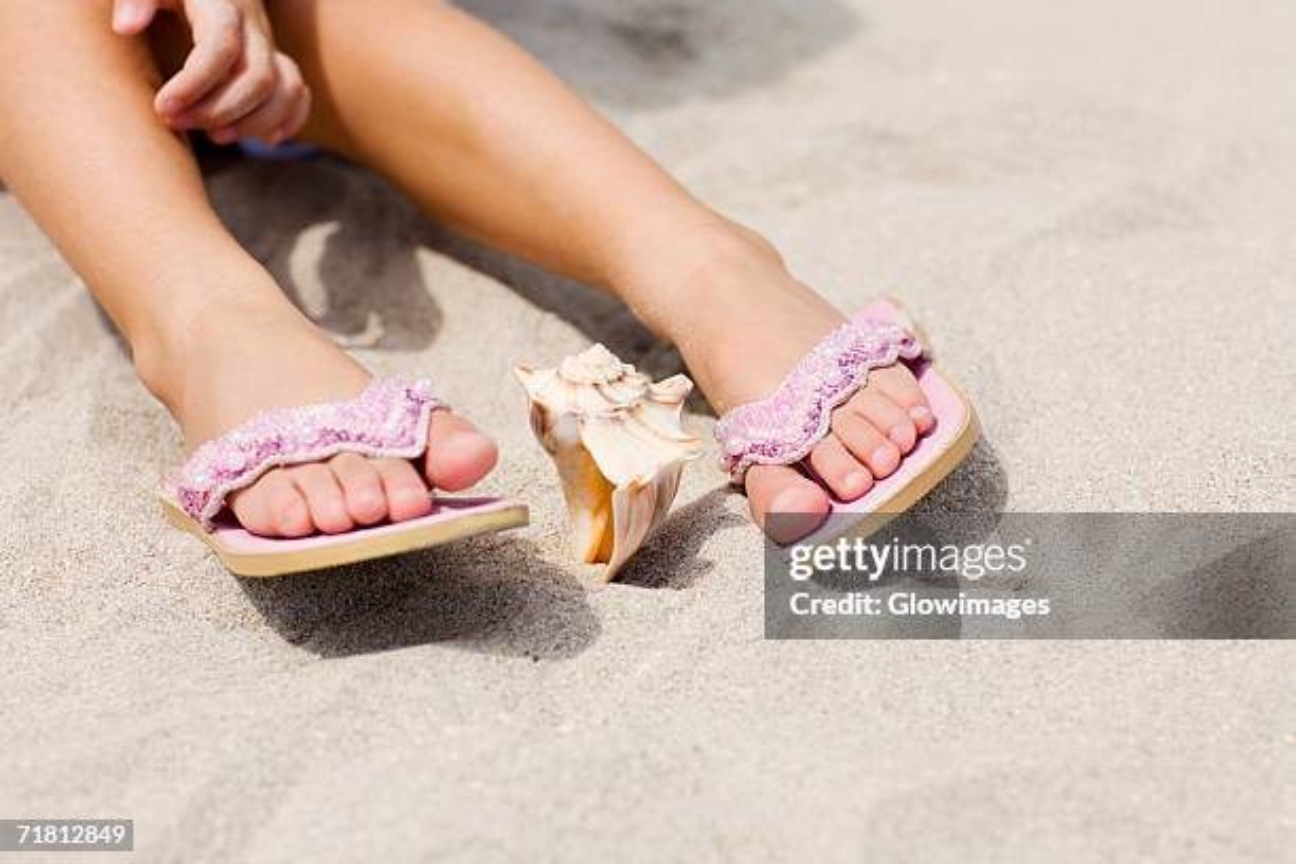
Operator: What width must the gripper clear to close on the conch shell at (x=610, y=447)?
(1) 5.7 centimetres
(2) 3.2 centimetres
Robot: 1
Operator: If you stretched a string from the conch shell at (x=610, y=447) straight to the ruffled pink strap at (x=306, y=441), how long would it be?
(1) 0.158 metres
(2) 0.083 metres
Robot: 2
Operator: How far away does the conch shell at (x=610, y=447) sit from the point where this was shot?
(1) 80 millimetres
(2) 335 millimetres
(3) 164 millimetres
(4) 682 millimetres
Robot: 4
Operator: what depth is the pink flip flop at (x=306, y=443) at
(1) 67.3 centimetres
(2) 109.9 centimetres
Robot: 1
